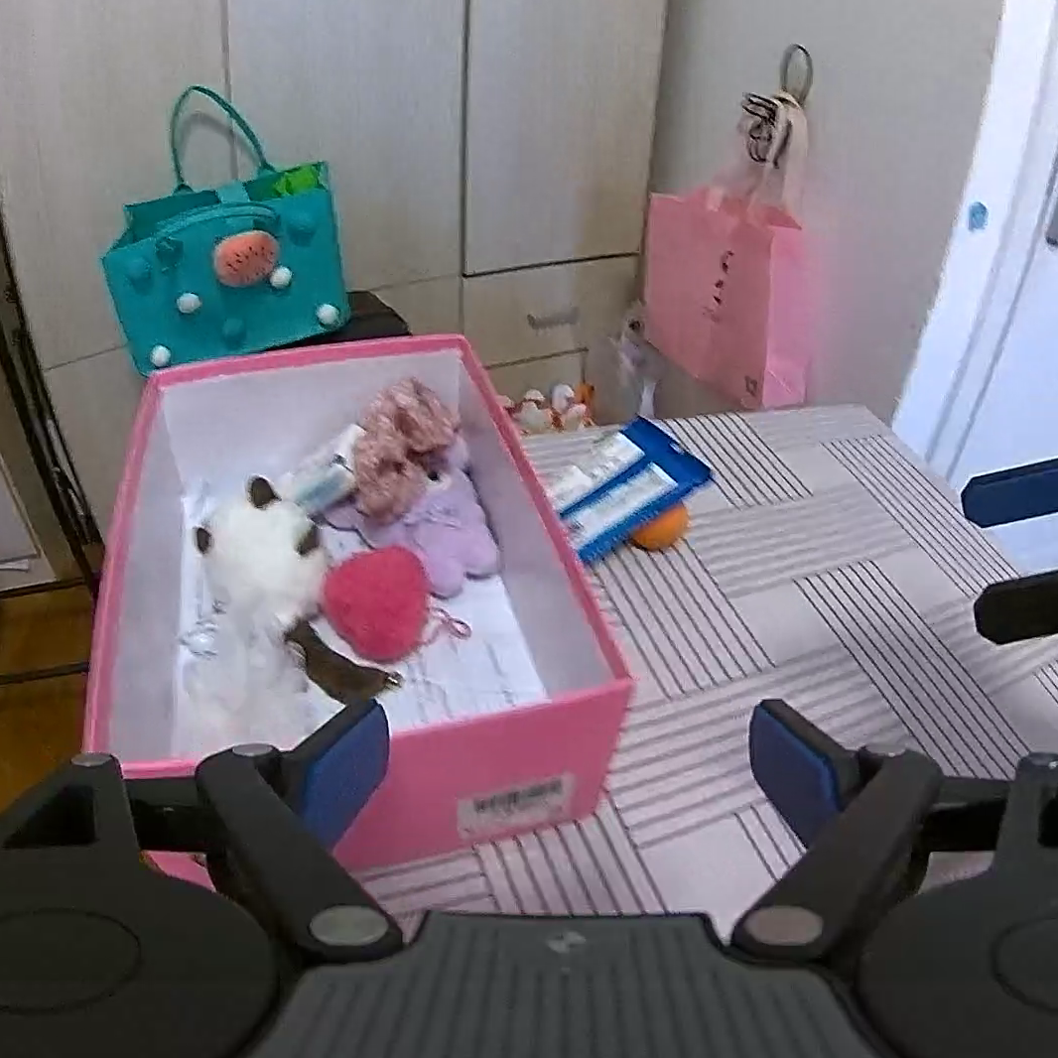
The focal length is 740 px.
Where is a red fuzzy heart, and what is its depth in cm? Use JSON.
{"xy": [376, 601], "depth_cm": 38.9}
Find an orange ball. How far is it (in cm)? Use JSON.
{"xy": [662, 527], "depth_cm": 47.6}
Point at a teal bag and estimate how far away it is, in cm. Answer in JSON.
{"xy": [225, 269], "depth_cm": 77.8}
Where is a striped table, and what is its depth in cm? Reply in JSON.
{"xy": [801, 601], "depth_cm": 47.0}
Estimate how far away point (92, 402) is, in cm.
98.8
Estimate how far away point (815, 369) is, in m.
0.97
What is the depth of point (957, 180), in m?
0.66
